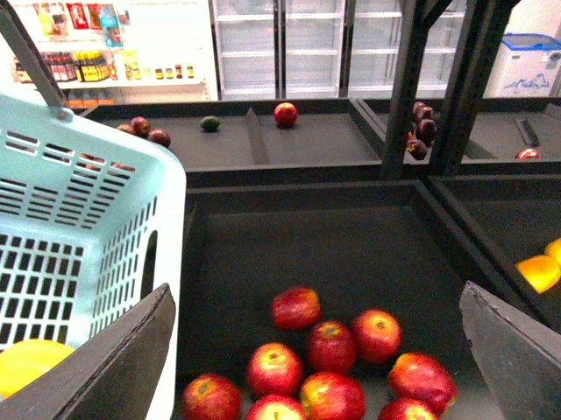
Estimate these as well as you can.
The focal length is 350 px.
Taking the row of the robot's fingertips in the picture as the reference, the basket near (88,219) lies above it.
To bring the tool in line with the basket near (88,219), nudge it left.
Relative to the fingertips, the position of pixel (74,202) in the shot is higher.
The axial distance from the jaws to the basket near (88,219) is 292 millimetres.
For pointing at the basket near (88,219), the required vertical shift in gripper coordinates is down.
